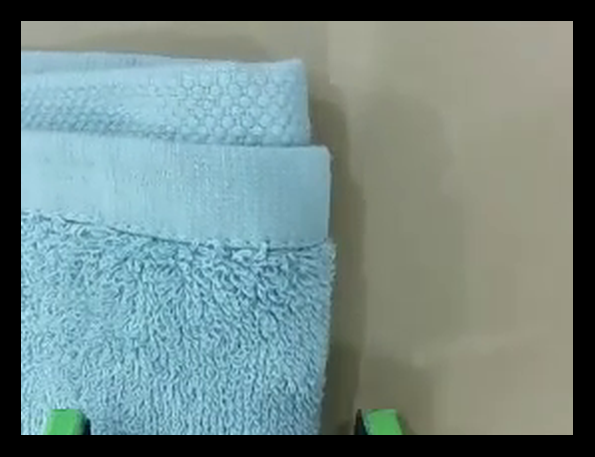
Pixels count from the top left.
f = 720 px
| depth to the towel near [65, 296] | 148 millimeters |
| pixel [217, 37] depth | 153 millimeters |
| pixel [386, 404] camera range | 156 millimeters |
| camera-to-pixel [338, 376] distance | 158 millimeters |
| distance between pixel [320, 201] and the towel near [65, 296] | 58 millimeters |
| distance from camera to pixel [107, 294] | 145 millimeters |
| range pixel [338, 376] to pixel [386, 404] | 12 millimeters |
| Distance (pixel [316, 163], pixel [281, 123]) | 11 millimeters |
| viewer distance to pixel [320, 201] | 139 millimeters |
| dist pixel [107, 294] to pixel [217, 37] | 60 millimeters |
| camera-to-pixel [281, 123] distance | 140 millimeters |
